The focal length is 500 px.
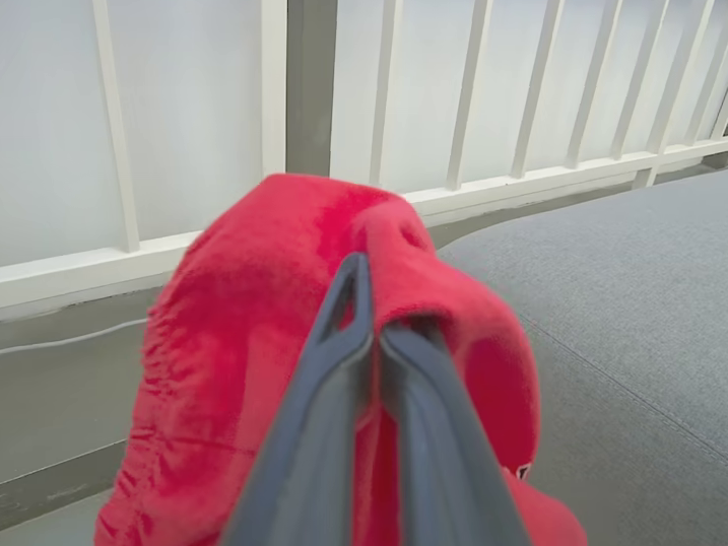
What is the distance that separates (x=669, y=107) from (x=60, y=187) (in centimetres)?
147.5

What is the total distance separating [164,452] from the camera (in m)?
0.108

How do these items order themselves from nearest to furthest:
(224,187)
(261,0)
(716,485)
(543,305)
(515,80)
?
(716,485)
(543,305)
(261,0)
(224,187)
(515,80)

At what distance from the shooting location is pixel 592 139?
1234mm

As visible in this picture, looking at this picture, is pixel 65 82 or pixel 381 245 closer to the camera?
pixel 381 245

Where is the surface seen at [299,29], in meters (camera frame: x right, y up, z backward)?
(-0.112, 0.422, -0.826)

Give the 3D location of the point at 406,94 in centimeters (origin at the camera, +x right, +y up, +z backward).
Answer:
(9.1, 38.1, -103.4)

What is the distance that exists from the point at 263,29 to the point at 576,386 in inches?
21.35

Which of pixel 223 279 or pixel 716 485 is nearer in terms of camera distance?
pixel 223 279

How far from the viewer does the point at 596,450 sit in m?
0.434

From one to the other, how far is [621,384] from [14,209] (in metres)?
0.868

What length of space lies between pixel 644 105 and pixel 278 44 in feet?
3.652

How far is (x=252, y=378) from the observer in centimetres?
10.7

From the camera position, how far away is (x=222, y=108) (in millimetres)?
873

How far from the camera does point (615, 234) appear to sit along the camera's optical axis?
608mm

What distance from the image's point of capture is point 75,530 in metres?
0.589

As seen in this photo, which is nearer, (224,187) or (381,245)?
(381,245)

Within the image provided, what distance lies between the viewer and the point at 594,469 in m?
0.436

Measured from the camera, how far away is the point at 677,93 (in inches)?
51.36

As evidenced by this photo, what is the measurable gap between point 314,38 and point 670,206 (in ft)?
2.061

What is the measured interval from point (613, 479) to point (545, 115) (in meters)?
0.901

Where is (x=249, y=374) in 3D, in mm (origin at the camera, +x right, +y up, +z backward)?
(-25, -22, -107)

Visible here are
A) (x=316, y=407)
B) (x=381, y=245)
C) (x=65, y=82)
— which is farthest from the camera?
(x=65, y=82)
